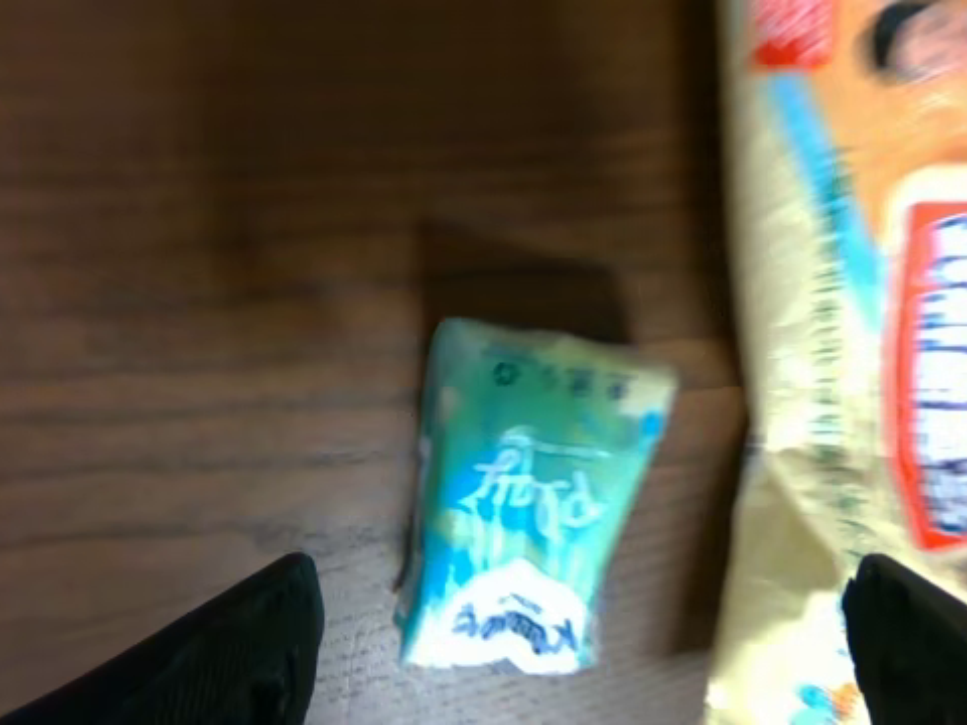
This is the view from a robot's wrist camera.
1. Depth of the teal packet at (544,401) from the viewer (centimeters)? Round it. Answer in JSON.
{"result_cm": 13}
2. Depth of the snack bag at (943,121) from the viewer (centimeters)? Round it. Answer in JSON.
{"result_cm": 13}
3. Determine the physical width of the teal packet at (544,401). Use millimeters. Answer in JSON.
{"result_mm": 43}
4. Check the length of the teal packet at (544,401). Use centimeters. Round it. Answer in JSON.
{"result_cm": 7}
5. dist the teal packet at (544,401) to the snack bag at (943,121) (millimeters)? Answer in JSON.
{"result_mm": 100}
